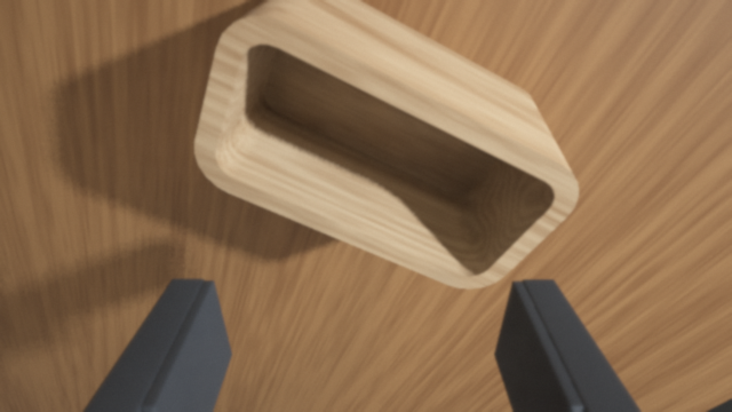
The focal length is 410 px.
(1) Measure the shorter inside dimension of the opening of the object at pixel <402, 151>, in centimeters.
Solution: 3.8
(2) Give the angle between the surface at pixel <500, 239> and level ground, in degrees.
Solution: 90
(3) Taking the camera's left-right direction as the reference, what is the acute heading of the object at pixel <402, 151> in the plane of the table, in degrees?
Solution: 25
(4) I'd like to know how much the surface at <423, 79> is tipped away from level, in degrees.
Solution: 90
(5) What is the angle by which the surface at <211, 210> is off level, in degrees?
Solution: 0
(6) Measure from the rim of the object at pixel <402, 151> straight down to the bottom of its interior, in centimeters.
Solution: 4.2
